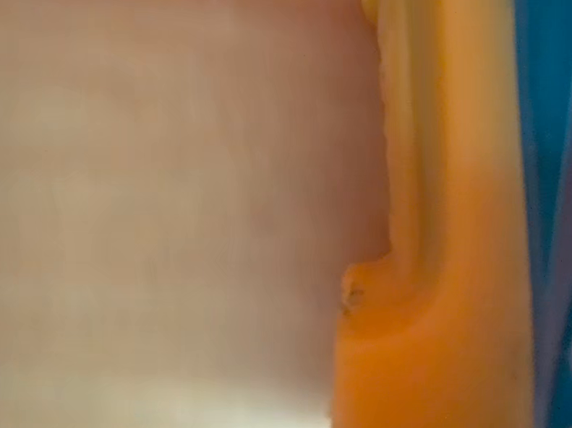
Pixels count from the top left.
**Question:** Could you estimate how far point <56, 361> is from the camera?
**Answer:** Roughly 13.9 cm

**Question:** Looking at this photo, what's the depth of point <32, 146>?
**Answer:** Roughly 14.2 cm

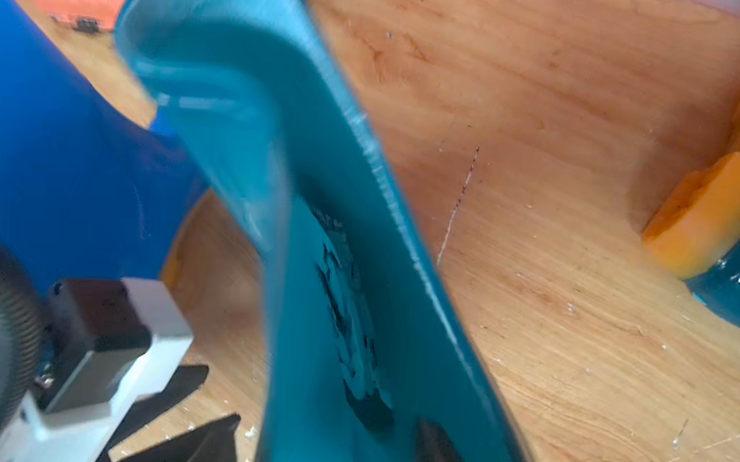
**Question:** Could you estimate how far point <641, 270> is from the camera?
**Answer:** Roughly 34.8 cm

**Question:** Looking at this photo, what's the depth of point <504, 331>?
**Answer:** Roughly 34.8 cm

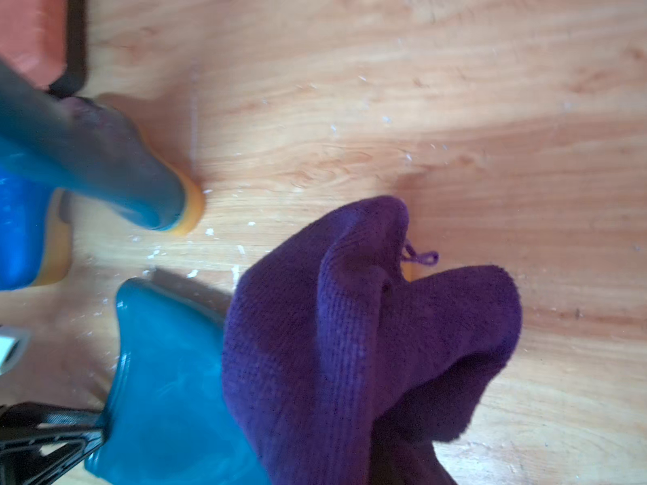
**Question:** Could you estimate how far point <181, 311> is from the camera?
**Answer:** Roughly 26.6 cm

**Question:** Looking at this photo, what's the depth of point <25, 148>?
**Answer:** Roughly 16.5 cm

